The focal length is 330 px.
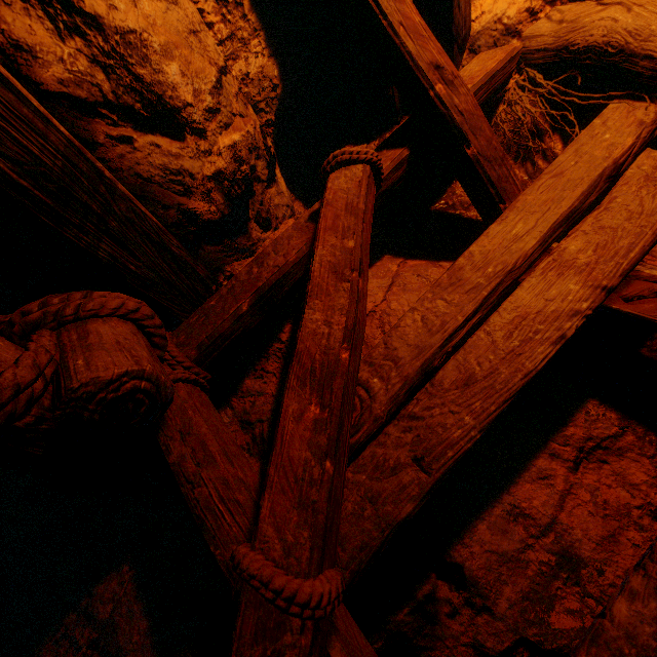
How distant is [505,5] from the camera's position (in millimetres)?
1675

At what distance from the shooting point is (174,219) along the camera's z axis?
1.38m

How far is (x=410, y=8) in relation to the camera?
138 cm

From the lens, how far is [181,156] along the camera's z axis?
4.24ft

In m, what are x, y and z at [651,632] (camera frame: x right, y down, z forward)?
(0.75, 0.71, 0.77)

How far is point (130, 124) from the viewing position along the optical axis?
3.67 ft

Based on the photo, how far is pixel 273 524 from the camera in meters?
0.83

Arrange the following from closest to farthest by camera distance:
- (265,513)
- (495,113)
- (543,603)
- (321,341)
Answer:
(265,513)
(321,341)
(543,603)
(495,113)

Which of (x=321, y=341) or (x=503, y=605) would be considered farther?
(x=503, y=605)

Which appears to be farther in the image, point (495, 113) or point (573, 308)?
point (495, 113)

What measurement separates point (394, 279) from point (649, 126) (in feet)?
4.16

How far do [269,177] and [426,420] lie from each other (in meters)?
1.42

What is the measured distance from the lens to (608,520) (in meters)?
1.19

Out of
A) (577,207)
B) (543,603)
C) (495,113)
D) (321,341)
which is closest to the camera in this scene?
(321,341)

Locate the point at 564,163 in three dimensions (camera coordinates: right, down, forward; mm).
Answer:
(1064, -744, 1483)

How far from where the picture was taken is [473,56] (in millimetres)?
1804

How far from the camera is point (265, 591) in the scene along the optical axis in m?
0.73

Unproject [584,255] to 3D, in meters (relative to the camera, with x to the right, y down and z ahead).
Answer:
(0.98, -0.28, 1.25)

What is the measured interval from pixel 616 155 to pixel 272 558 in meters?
2.00

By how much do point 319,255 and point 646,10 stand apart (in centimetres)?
177

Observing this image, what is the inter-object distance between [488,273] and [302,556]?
1192 mm

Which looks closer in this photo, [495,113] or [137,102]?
[137,102]

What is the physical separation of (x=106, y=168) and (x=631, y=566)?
2287 millimetres
